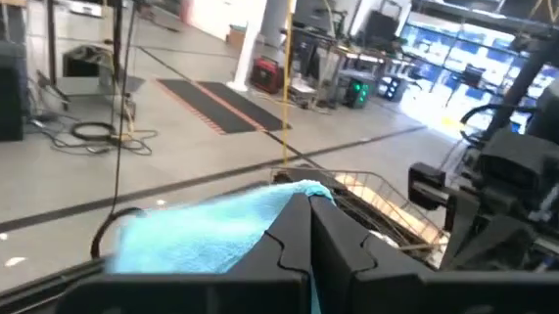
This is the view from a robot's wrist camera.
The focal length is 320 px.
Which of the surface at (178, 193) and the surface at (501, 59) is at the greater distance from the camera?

the surface at (501, 59)

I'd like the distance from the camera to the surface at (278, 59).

about 15.5 feet

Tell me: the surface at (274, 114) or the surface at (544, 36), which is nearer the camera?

the surface at (544, 36)

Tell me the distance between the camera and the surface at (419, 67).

about 17.5 feet

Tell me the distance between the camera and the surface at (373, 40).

about 16.5 feet

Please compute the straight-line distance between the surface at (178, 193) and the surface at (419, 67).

about 15.9 feet

